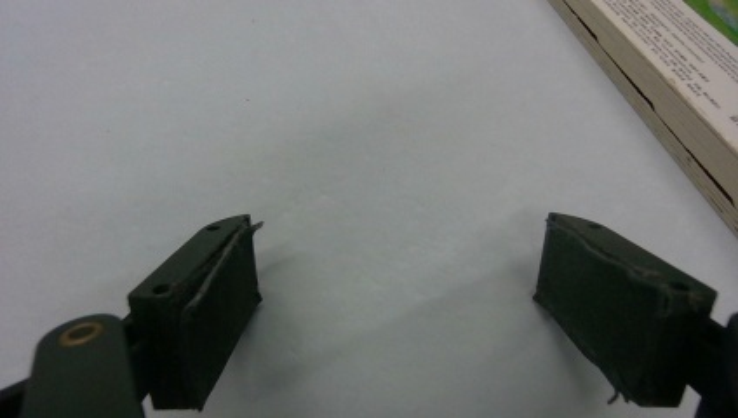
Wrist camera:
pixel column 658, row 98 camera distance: 12.2 cm
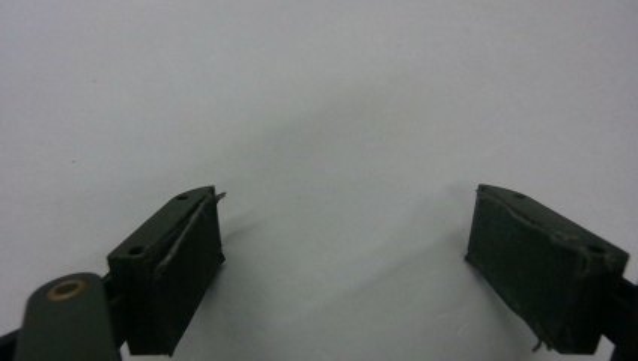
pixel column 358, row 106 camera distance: 13.1 cm
